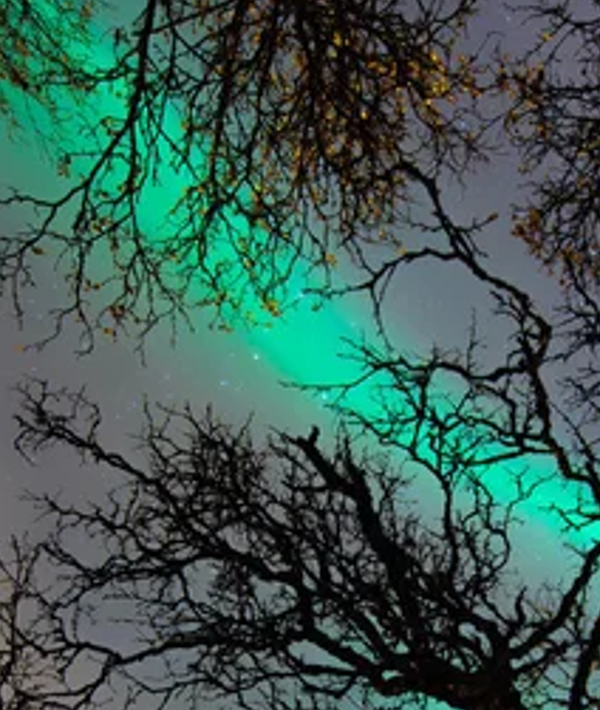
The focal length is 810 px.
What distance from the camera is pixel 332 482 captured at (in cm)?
432

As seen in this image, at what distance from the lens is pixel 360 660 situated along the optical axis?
4.70 metres

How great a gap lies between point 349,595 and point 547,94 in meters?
3.10

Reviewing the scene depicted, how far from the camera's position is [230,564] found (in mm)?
5418

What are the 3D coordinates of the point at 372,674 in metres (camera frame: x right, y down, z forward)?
(0.45, 1.93, 4.60)

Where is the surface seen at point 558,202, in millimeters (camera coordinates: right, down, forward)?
(1531, -854, 4723)

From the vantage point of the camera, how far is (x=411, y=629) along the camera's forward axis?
14.2ft

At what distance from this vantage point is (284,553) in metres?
5.19

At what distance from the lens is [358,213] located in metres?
4.58

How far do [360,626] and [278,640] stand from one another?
1.67 feet

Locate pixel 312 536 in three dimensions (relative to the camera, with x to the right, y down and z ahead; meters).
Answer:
(0.11, 1.21, 5.18)

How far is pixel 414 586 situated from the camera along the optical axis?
4.54 meters

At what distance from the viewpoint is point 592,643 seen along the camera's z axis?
3.82m

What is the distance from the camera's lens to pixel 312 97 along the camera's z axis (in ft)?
14.7
